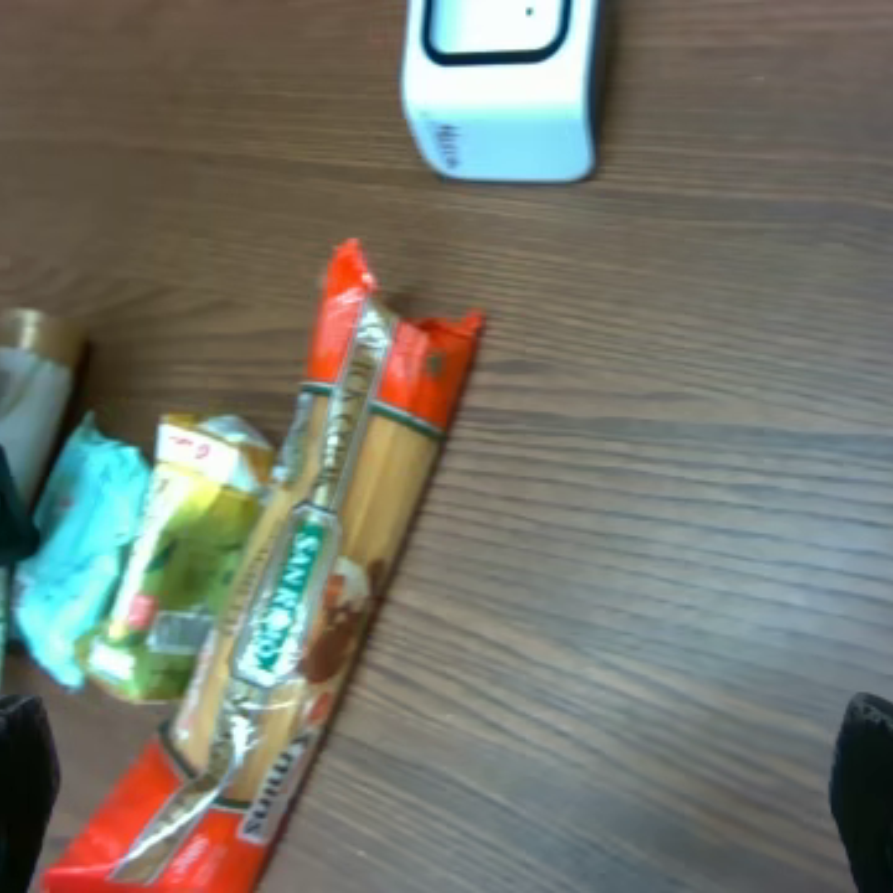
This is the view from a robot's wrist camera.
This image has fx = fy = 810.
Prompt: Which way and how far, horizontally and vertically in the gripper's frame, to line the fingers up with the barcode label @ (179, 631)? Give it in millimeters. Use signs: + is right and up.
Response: -124, -166

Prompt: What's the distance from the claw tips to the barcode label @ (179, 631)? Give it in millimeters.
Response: 313

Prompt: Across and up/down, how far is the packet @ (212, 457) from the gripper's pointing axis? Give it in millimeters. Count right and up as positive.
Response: -107, -90

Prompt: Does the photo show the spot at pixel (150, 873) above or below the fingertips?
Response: below

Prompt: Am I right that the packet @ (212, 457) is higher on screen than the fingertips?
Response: yes

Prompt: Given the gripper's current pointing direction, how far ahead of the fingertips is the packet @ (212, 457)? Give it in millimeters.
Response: 265

